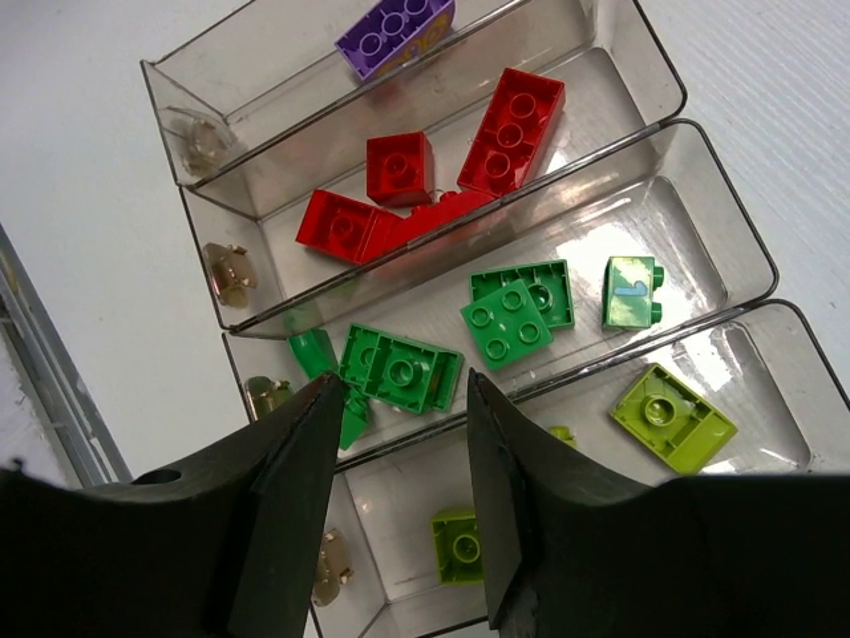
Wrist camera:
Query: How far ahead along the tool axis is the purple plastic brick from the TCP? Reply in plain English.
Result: That'd be 22.1 centimetres.
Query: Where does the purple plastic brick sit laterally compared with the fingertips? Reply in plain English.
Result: 0.9 centimetres left.
